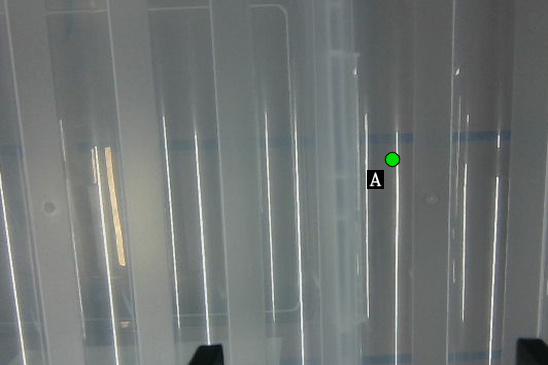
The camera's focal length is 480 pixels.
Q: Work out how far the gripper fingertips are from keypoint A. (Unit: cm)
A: 34.1 centimetres
